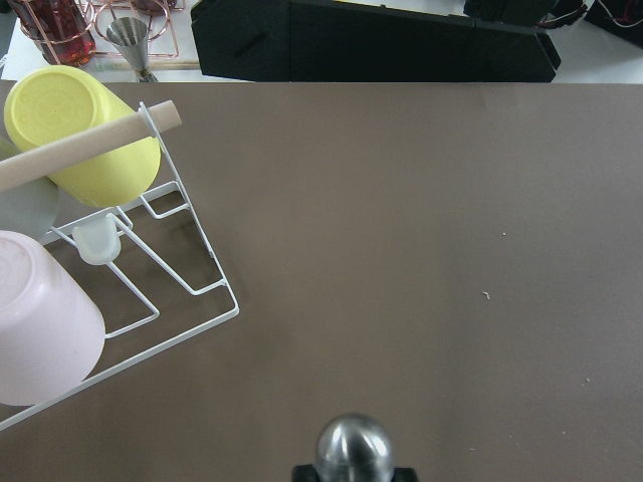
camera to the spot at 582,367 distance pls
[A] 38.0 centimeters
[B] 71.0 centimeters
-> A
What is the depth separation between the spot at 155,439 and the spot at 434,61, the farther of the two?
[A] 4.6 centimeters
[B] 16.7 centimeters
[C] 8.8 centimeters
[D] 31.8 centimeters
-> B
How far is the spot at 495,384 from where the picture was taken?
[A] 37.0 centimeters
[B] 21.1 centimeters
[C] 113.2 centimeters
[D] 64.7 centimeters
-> A
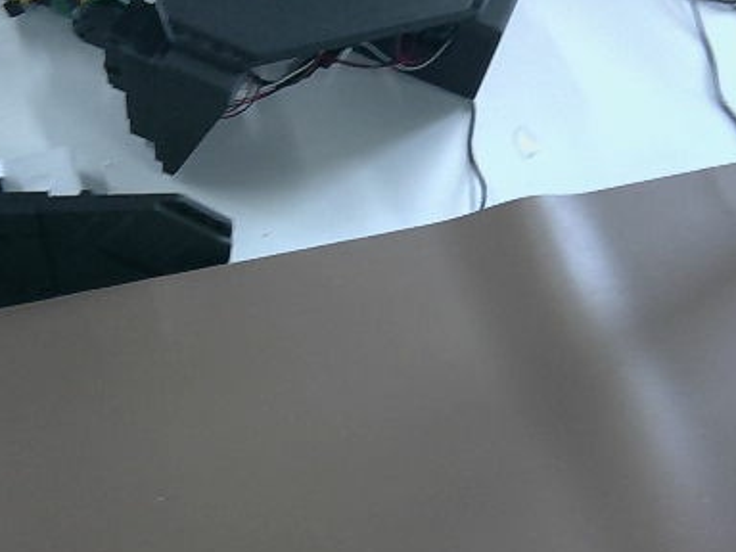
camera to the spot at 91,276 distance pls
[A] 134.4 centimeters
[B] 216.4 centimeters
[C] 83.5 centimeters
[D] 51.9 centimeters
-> D
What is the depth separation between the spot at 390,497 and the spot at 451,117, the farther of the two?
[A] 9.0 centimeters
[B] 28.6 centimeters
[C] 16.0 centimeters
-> B
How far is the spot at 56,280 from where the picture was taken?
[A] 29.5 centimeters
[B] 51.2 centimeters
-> B
